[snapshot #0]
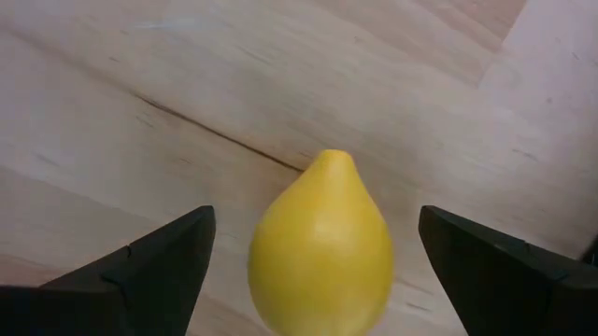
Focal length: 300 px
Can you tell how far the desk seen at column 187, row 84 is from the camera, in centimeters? 10.0
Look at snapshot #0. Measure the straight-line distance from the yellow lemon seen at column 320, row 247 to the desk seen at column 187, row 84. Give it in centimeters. 6.7
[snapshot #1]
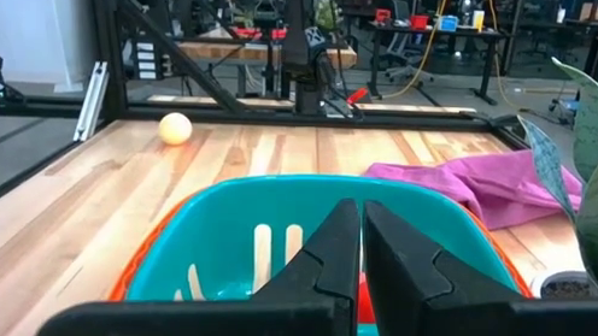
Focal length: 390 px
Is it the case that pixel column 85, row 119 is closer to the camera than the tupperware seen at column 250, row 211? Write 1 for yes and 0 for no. 0
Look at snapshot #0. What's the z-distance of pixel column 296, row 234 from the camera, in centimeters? 8.4
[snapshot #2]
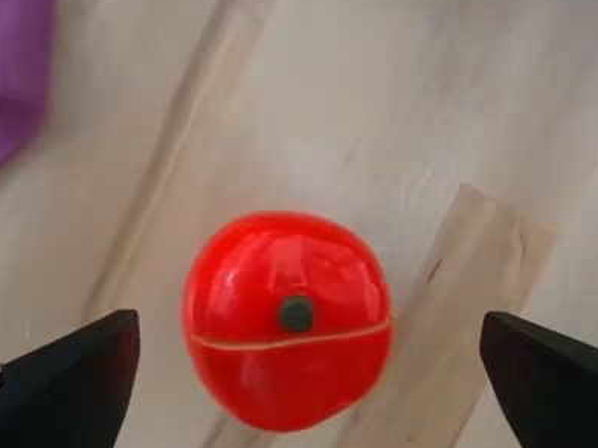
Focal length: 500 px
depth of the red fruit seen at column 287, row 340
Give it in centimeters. 11.5
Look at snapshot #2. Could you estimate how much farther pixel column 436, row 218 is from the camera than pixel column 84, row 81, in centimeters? 2.5
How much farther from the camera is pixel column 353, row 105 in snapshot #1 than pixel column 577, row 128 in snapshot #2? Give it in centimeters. 61.4
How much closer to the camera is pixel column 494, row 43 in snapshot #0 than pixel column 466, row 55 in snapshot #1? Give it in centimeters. 428.7
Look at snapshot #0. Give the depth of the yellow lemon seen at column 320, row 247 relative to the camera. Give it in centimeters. 8.2
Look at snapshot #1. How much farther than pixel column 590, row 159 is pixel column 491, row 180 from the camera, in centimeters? 30.2
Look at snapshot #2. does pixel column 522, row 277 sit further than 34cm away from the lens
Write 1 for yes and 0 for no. 0
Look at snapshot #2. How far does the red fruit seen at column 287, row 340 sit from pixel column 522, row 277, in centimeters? 11.4
